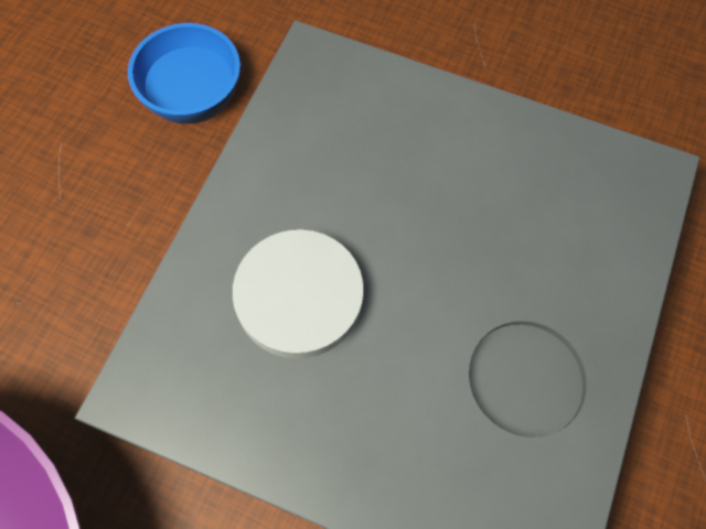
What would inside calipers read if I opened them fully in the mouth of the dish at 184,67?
5.3 centimeters
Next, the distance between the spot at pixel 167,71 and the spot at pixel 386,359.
20.3 centimeters
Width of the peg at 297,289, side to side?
5.4 centimeters
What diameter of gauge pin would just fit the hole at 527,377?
4.8 centimeters
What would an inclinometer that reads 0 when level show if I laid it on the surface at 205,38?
75 deg
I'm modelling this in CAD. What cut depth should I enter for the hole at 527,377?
0.5 centimeters
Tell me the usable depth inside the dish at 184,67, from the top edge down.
1.2 centimeters
